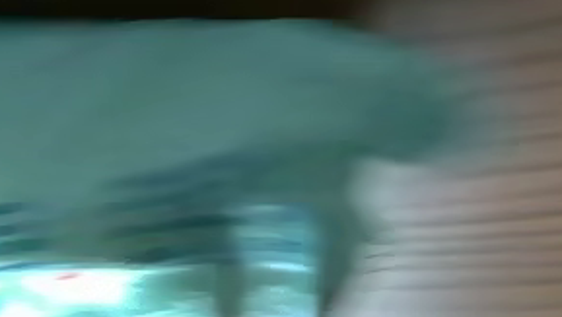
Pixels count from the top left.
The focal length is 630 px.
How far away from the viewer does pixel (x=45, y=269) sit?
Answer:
0.071 metres
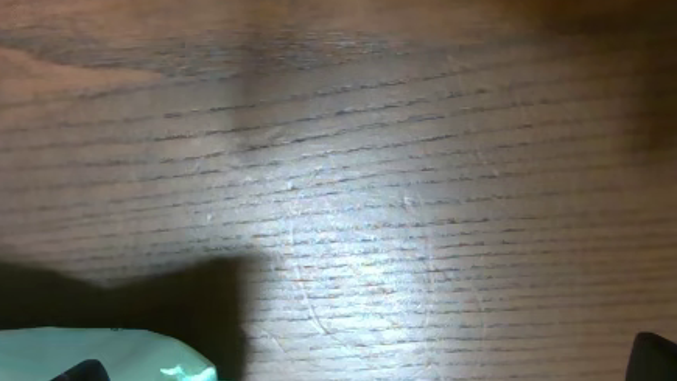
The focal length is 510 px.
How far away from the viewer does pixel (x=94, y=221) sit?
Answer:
0.147 metres
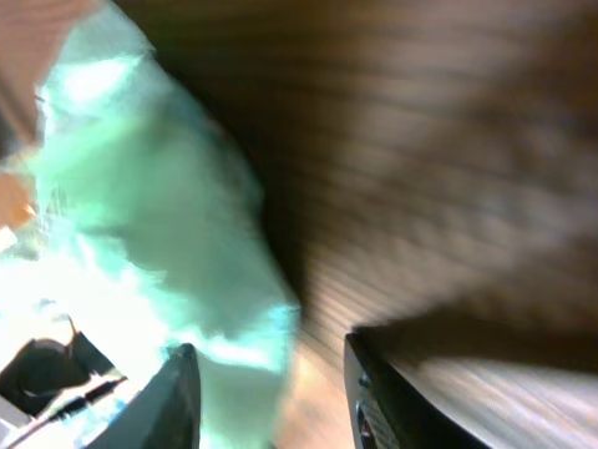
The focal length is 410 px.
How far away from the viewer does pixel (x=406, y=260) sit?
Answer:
0.065 metres
